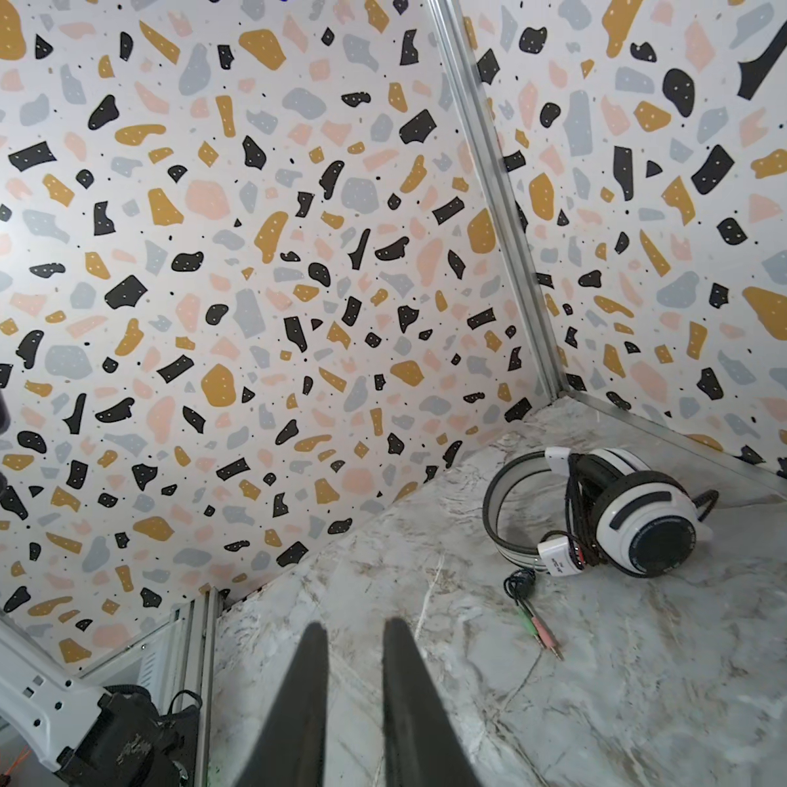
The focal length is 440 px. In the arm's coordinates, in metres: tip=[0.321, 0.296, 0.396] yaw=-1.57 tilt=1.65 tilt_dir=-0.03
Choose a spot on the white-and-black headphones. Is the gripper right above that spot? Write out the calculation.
White-and-black headphones: pixel (622, 510)
Going straight down, the gripper lands: below the picture
Gap right in the picture ~ 0.174 m
Gap up in the picture ~ 0.296 m
Picture right, in the arm's axes = (cos(yaw), sin(yaw)) = (cos(-1.57), sin(-1.57)) = (0.001, -1.000)
Picture up, in the arm's axes = (-sin(yaw), cos(yaw)) = (1.000, 0.001)
Move = gap right * picture right + gap up * picture up = 0.174 * (0.001, -1.000) + 0.296 * (1.000, 0.001) = (0.296, -0.174) m
New position = tip + move = (0.321, 0.296) + (0.296, -0.174) = (0.617, 0.122) m
Length of the move = sqrt(0.296**2 + (-0.174)**2) = 0.343 m
Lined up (within 0.02 m)? 0.343 >= 0.02, so no
